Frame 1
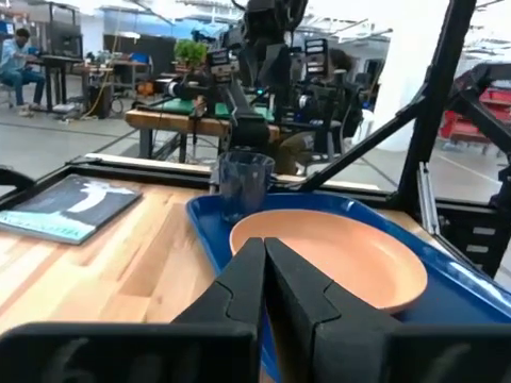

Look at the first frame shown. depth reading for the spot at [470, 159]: 4.9 m.
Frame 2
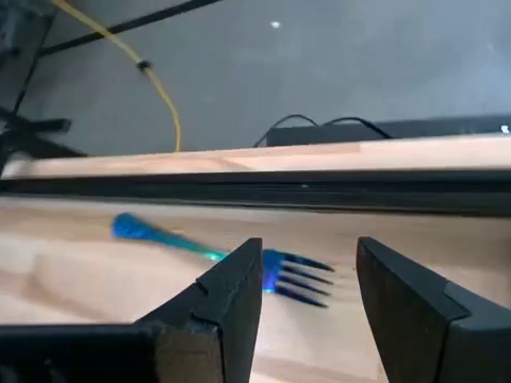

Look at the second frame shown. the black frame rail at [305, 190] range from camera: 0.2 m.
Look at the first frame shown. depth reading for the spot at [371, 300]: 0.4 m.
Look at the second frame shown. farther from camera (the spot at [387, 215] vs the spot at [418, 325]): The spot at [387, 215].
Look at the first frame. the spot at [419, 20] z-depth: 4.4 m.
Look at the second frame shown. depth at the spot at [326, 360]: 0.2 m.
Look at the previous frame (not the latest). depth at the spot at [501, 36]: 4.2 m.
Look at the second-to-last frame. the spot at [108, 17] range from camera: 4.6 m.
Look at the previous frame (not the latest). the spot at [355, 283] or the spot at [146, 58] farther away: The spot at [146, 58].
